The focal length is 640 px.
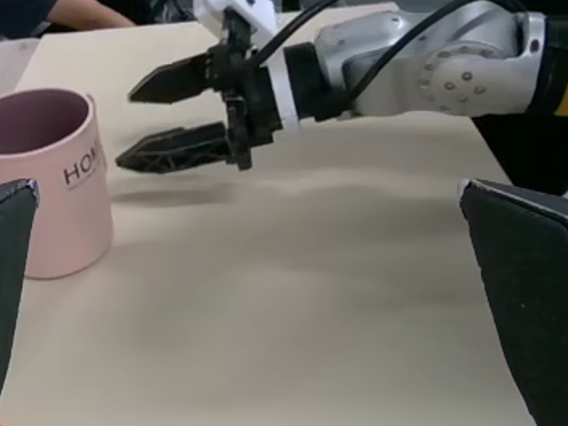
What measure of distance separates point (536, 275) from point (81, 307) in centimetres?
32.1

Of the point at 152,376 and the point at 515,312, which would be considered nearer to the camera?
the point at 515,312

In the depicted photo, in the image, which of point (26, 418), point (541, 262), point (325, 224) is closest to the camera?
point (541, 262)

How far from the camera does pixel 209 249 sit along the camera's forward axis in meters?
0.402

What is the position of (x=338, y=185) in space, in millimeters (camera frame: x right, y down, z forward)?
(36, -19, 446)

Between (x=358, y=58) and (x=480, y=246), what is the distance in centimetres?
29.7

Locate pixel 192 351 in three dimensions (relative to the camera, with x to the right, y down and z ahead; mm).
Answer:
(-50, 74, 341)

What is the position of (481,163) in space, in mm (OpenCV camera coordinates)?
(135, -35, 461)

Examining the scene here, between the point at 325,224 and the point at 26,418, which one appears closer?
the point at 26,418

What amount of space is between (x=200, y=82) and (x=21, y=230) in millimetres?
347

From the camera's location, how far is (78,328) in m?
0.354

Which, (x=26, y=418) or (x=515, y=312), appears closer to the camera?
(x=515, y=312)

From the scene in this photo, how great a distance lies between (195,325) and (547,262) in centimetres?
28.7

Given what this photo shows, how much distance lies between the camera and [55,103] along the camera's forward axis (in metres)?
0.390

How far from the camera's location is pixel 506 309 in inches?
3.75

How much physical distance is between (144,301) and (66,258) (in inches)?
2.16

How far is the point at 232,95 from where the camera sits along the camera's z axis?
0.383 metres

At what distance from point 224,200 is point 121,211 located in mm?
72

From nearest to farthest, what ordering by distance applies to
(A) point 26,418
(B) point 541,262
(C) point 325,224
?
(B) point 541,262 < (A) point 26,418 < (C) point 325,224

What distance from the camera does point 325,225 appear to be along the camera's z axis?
1.363 feet

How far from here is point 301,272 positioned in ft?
1.262

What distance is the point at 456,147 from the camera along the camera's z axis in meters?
0.479

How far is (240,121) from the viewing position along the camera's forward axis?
1.273ft
